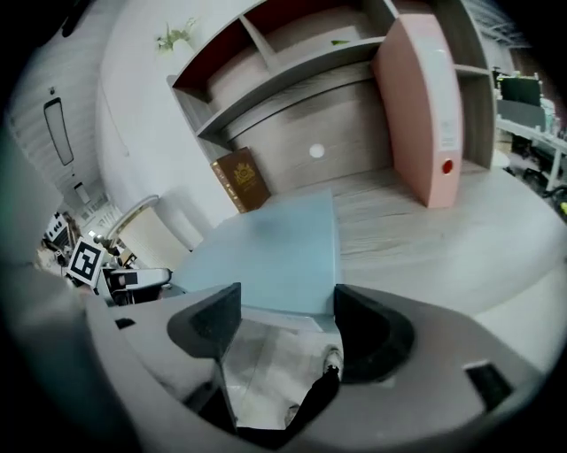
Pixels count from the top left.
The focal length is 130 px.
From point <346, 190> to the brown book at <239, 180> it is 14 inches.
From point <184, 157> to point <368, 285> it is 35 inches.
From point <370, 257> to point <222, 170> it is 17 inches.
From point <302, 102> to point <357, 257> it is 17 inches.
Point <370, 257> appears at a camera distance of 7 inches.
